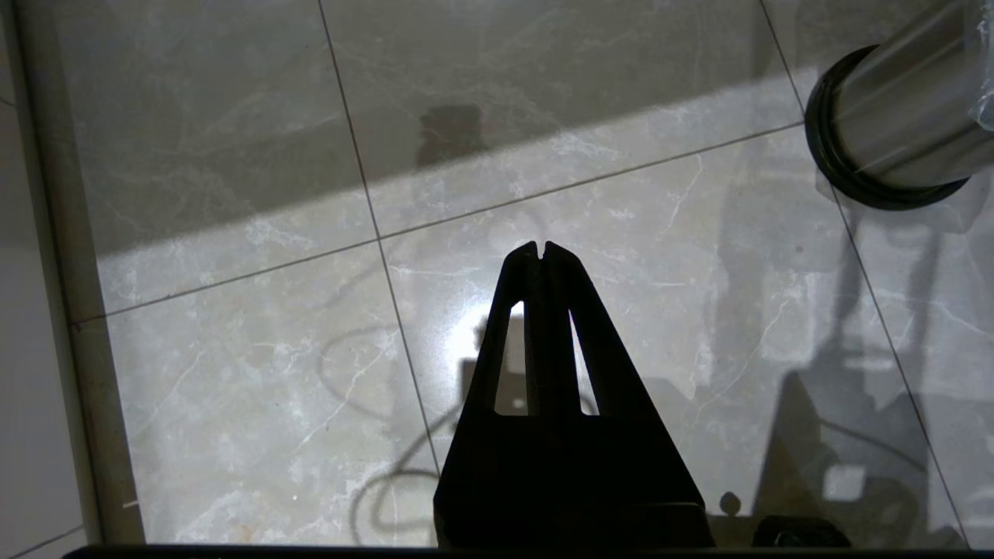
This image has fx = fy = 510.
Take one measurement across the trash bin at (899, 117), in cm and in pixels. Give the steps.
True span ≈ 22.3 cm
Endpoints: (899, 31), (899, 209)
Apparent span = 209 - 31 = 178 px
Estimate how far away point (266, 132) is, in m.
0.697
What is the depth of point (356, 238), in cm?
67.4
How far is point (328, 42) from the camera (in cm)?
71.7
